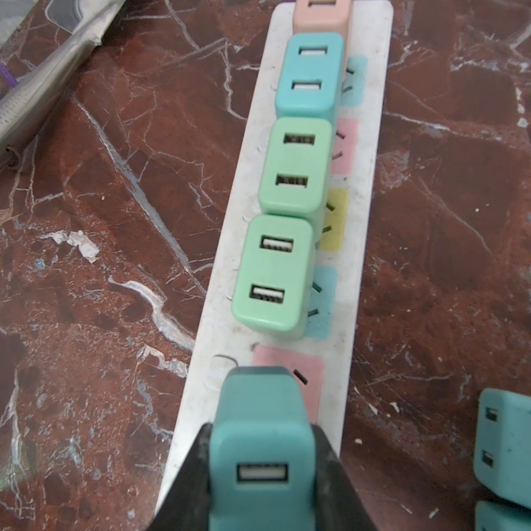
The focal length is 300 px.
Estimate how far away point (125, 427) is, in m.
0.181
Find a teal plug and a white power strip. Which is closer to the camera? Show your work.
Teal plug: at (261, 439), depth: about 7.0 cm
White power strip: at (225, 340), depth: about 15.2 cm
Depths: 7.0 < 15.2
Closer: teal plug
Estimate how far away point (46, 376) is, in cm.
20.0
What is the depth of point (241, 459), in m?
0.070
